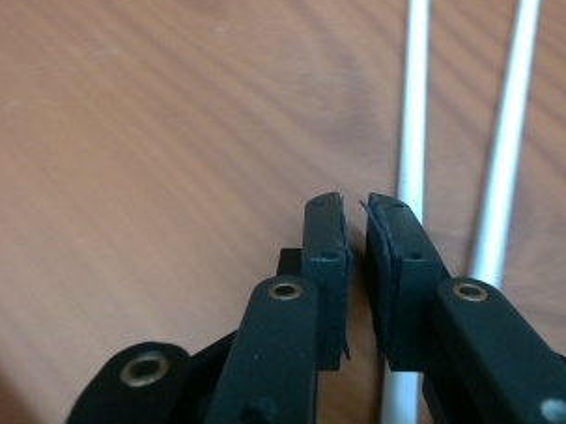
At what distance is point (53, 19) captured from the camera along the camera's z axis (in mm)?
143

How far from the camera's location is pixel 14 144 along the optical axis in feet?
0.425

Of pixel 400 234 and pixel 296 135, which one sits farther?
pixel 296 135

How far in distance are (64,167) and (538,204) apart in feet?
0.458

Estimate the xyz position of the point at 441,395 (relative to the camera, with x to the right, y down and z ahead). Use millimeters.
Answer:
(27, 31, 66)

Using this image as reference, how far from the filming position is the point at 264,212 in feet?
0.384

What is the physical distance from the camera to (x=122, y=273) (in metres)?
0.115

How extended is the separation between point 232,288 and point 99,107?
72mm

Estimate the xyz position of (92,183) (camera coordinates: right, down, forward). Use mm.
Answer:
(-55, -8, 124)

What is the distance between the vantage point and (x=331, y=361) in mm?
78

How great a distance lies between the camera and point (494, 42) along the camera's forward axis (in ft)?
0.421

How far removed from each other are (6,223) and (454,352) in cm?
12.3

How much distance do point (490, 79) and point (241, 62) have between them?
0.263 ft

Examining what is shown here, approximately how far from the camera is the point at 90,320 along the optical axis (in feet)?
0.367

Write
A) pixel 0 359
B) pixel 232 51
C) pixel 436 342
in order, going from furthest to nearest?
pixel 232 51 > pixel 0 359 > pixel 436 342

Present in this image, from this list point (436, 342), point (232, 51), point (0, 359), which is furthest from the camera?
point (232, 51)

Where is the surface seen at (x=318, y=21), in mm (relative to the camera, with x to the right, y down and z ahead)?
(12, -64, 136)

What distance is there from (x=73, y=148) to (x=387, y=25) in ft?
0.352

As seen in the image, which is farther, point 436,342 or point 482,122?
point 482,122

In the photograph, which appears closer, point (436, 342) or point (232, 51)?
point (436, 342)

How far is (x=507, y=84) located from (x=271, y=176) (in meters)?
0.080

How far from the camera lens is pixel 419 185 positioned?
0.115 metres

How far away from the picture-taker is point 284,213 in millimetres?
117
